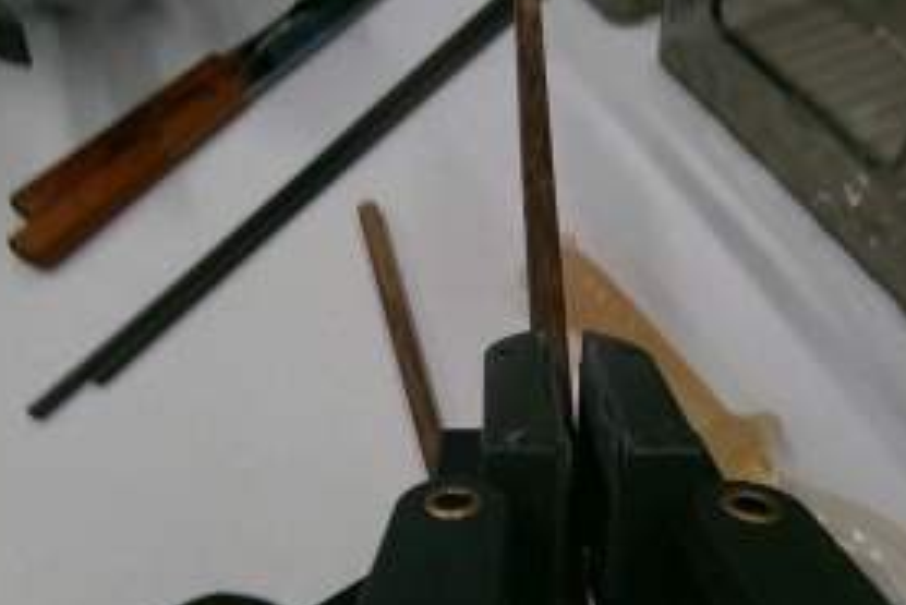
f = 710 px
If this photo were mirrored side-to-side, on which side of centre would the amber handle near 83,191 be: left or right? Answer: right
Would a block dropped immediately to the image-left of the amber handle near 83,191 crowd the space between the amber handle near 83,191 and the chopstick near 482,27? Answer: no
